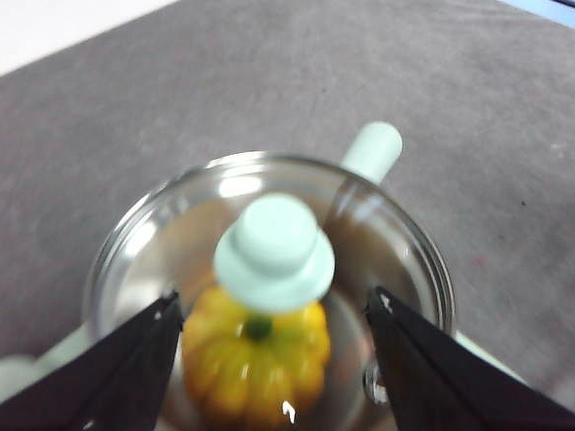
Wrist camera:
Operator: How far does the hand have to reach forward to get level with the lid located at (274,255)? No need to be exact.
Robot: Around 4 cm to go.
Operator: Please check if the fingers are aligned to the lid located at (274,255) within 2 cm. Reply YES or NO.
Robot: YES.
